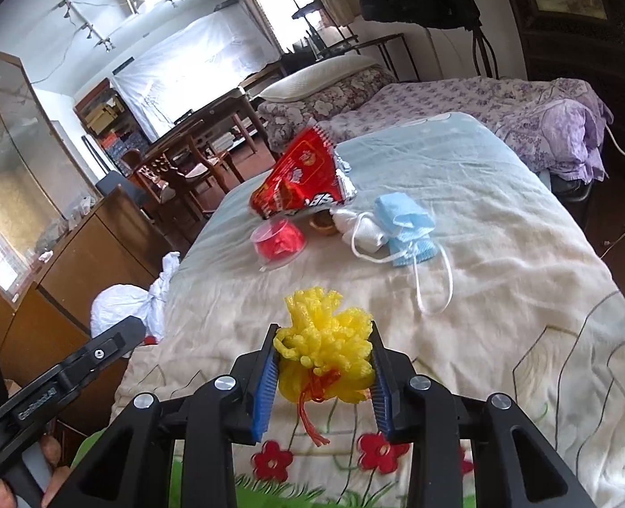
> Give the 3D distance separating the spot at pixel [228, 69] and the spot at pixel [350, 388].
Around 377.6 centimeters.
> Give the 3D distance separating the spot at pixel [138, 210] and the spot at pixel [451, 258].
Around 179.4 centimeters.
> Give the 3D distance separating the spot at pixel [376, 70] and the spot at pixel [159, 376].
Around 179.4 centimeters.
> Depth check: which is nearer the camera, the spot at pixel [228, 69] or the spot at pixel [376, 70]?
The spot at pixel [376, 70], by the look of it.
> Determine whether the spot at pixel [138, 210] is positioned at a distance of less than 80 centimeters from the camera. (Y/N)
N
